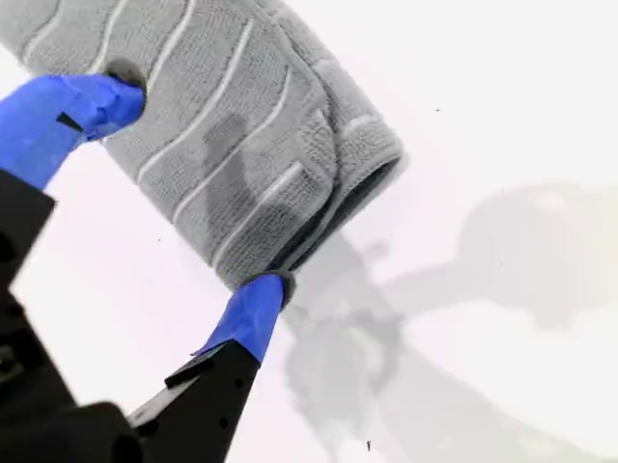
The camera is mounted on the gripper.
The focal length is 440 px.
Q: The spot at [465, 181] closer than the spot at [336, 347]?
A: Yep.
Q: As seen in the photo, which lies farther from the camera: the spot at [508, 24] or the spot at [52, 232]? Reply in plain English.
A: In this photo, of the spot at [508, 24] and the spot at [52, 232], the more distant one is the spot at [52, 232].
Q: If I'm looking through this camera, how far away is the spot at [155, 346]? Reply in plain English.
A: Looking through the camera, the spot at [155, 346] is about 20 cm away.
